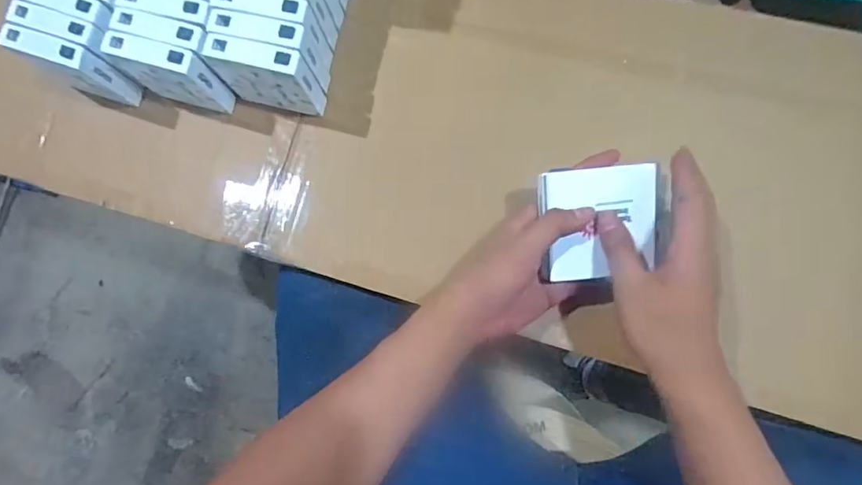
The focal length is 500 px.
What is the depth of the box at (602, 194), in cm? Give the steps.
Edge pixels: (538, 212), (658, 212)
Physical size ≈ 9.4 cm
Apparent size = 658 - 538 = 120 px
Distance = focal length * physical size / apparent size = 500 * 9.4 / 120 = 39.2 cm
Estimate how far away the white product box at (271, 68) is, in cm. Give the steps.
Edge pixels: (203, 58), (321, 88)
Physical size ≈ 11.1 cm
Apparent size = sqrt((321 - 203)^2 + (88 - 58)^2) = 122 px
Distance = focal length * physical size / apparent size = 500 * 11.1 / 122 = 45.5 cm
